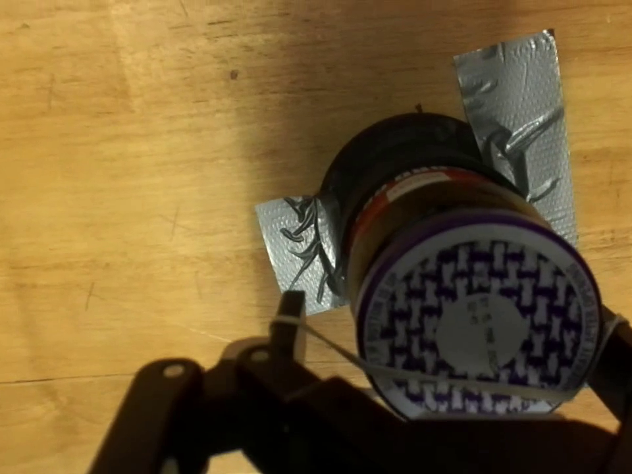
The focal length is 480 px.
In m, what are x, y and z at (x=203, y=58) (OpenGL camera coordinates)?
(-0.054, 0.087, -0.238)

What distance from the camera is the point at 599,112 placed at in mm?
235

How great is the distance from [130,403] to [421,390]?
7.3cm

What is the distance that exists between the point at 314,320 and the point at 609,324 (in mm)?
173

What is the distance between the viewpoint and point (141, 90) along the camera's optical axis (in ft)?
0.803

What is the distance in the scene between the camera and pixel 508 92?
235 mm

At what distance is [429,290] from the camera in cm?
12.4

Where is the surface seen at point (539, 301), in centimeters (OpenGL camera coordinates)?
(5.8, -1.7, -12.3)

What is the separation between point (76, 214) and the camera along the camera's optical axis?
10.51 inches

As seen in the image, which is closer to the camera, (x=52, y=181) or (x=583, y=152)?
(x=583, y=152)

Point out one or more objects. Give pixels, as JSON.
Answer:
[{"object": "pale rubber band", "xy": [463, 383]}]

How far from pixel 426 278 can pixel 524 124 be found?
154 mm

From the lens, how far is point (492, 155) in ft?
0.797

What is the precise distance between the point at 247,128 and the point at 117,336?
0.145 meters

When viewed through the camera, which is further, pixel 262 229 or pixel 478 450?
pixel 262 229

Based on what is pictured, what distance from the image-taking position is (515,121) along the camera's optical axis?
23.8 centimetres

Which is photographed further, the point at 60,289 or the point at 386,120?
the point at 60,289

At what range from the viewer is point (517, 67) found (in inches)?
9.09
